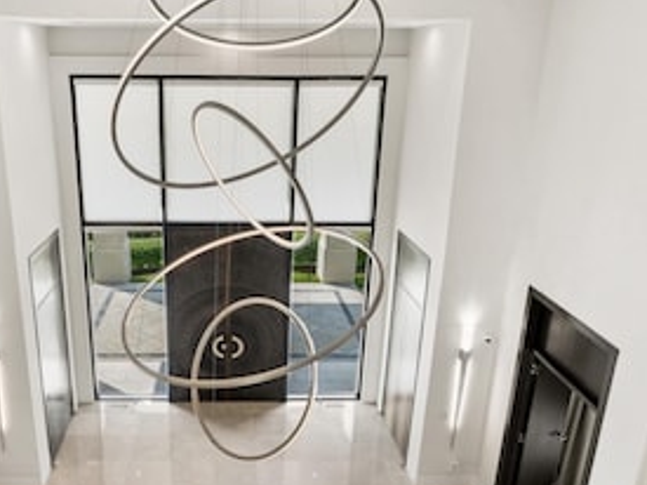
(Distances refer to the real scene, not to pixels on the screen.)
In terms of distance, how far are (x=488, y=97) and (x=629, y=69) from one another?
152 cm

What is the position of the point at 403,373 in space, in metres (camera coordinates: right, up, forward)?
(0.98, -1.72, 8.32)

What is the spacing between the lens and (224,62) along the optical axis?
781cm

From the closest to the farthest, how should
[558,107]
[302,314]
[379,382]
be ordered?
[558,107] → [379,382] → [302,314]

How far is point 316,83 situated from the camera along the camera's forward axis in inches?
317

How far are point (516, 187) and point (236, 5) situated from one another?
3.40m

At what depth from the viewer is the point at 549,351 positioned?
21.4ft

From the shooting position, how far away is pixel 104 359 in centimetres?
995

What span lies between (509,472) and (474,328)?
1.63 meters

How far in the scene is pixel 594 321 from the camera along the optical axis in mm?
5521

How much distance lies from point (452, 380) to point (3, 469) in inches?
213

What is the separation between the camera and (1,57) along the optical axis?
5784 mm

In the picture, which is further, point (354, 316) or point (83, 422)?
point (354, 316)

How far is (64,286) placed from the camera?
8.12 m

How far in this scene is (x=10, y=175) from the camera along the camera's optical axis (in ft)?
19.8

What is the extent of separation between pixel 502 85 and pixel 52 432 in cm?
660

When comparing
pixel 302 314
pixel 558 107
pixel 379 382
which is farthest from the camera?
pixel 302 314

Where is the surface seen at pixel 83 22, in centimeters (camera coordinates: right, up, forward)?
(-230, 208, 575)

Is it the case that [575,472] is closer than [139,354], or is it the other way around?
[575,472]

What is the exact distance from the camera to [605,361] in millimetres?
5597

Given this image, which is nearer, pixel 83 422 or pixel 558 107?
pixel 558 107

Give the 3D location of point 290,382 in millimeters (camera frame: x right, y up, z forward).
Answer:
(-570, -2186, 9647)

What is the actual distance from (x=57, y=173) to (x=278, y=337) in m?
3.92
